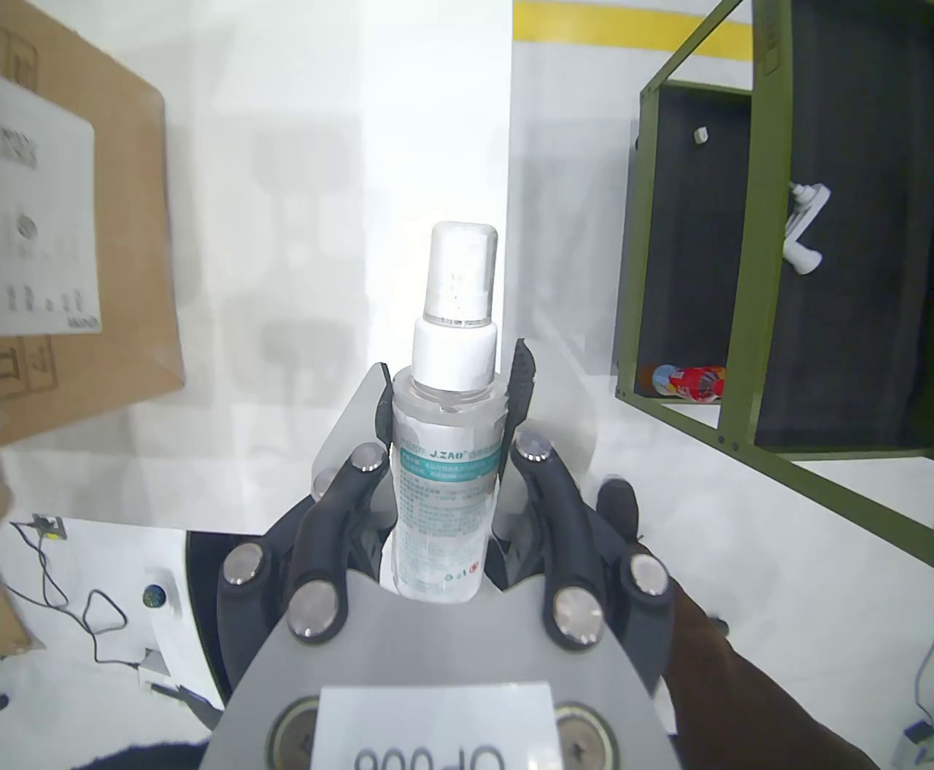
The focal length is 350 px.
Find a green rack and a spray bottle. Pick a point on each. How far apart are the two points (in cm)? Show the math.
Green rack: pixel (759, 219), depth ≈ 41.4 cm
Spray bottle: pixel (445, 453), depth ≈ 10.4 cm
Gap across the image ≈ 45.9 cm
Depth gap = 41.4 − 10.4 = 31.0 cm
Straight-line distance = √(gap across the image² + depth gap²) = √(45.9² + 31.0²) = 55.4 cm
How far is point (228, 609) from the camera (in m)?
0.063
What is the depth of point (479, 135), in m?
0.249
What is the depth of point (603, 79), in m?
0.764
